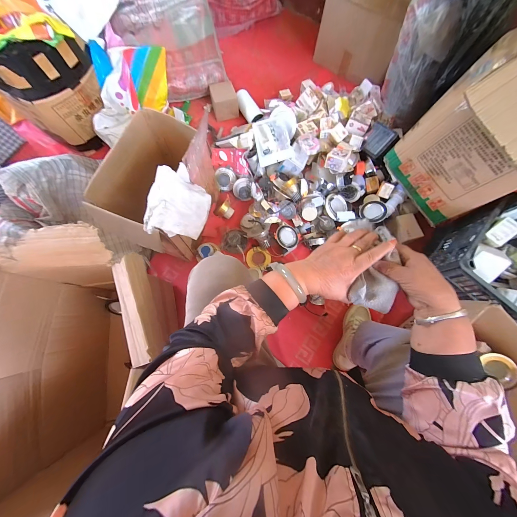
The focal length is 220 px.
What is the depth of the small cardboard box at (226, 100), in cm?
106.2
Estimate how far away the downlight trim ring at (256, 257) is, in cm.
89.0
